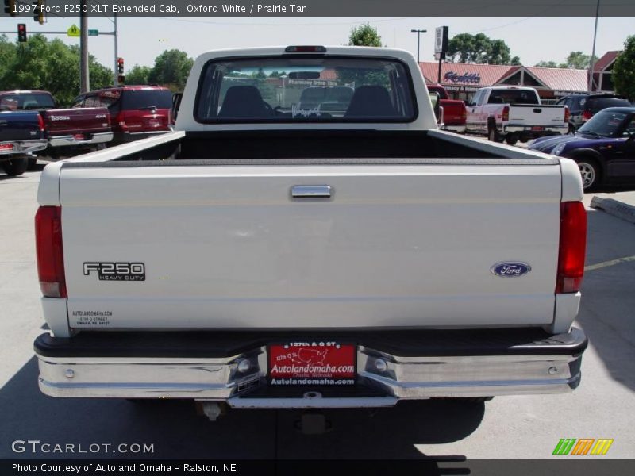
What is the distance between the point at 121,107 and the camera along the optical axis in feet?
61.6

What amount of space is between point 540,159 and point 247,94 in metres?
2.95

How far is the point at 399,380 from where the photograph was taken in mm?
2848

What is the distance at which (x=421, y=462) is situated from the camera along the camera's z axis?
356 cm

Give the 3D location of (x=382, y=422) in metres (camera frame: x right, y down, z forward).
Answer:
(0.39, 1.09, 4.01)

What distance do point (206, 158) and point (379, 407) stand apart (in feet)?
9.26

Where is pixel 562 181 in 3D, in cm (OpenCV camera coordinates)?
(101, -23, 280)

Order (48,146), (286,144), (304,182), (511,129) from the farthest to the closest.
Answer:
(511,129) > (48,146) > (286,144) > (304,182)

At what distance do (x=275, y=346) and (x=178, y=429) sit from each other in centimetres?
135

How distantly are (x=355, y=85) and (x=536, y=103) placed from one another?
1948 centimetres

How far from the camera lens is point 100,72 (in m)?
71.9

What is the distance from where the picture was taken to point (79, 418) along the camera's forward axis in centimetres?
405

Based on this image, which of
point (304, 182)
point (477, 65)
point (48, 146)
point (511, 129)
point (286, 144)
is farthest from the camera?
point (477, 65)

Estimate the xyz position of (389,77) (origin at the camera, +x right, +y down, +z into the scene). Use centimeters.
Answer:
(57, -128, 541)

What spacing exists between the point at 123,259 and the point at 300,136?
265 cm

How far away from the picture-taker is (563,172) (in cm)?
281

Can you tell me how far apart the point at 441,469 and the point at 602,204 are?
8597 mm

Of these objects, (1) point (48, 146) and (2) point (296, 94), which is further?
(1) point (48, 146)

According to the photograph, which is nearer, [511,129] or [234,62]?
[234,62]

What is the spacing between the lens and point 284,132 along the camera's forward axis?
17.1 feet

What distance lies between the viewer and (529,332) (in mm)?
2975

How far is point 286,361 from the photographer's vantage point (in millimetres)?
2934

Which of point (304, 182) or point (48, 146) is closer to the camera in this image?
point (304, 182)
